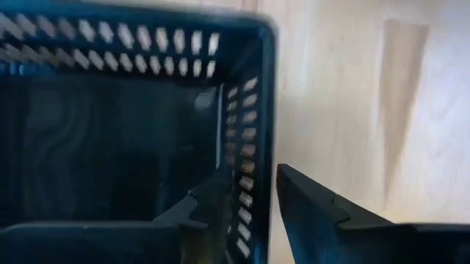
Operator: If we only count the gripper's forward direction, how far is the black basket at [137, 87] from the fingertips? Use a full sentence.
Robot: The along-axis distance from the fingertips to the black basket at [137, 87] works out to 3.3 centimeters.
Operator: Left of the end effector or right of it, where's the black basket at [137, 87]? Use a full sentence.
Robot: The side of the gripper that the black basket at [137, 87] is on is the left.
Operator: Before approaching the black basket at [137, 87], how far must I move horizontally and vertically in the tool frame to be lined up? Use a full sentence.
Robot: Aligning the claw with the black basket at [137, 87] in gripper coordinates takes 6.4 centimeters left and 3.5 centimeters up.
